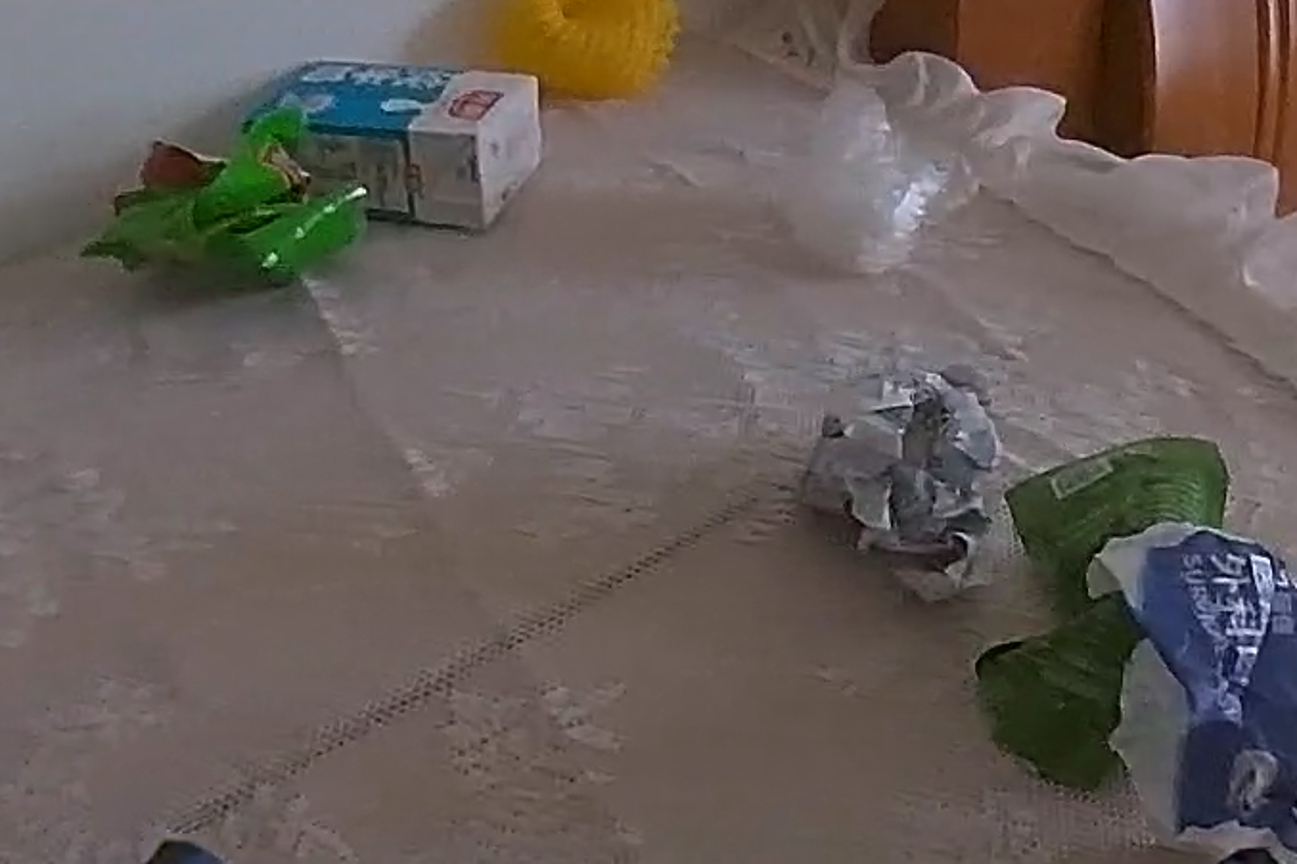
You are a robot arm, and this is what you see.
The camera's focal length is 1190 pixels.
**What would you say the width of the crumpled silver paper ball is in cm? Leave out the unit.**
5.2

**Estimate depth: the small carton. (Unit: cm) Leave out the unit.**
40.8

